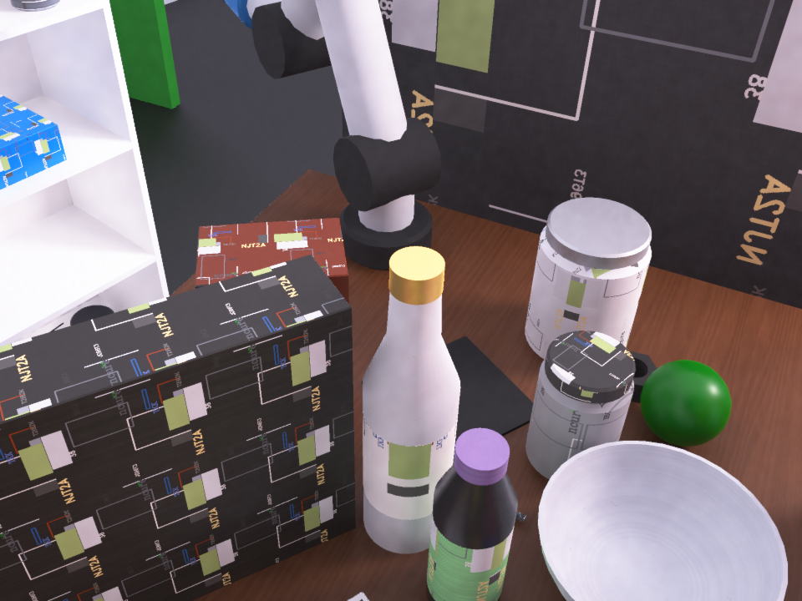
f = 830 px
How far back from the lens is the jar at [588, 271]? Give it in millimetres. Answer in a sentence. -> The jar at [588, 271] is at a depth of 642 mm.
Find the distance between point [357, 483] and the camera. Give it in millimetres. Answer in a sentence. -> Point [357, 483] sits 617 mm from the camera.
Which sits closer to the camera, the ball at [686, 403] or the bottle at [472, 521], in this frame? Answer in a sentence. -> Of the ball at [686, 403] and the bottle at [472, 521], the shallower in depth is the bottle.
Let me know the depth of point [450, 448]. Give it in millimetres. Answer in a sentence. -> Point [450, 448] lies at roughly 523 mm from the camera.
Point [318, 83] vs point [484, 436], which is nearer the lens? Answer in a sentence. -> The nearer to the camera, of point [318, 83] and point [484, 436], is point [484, 436].
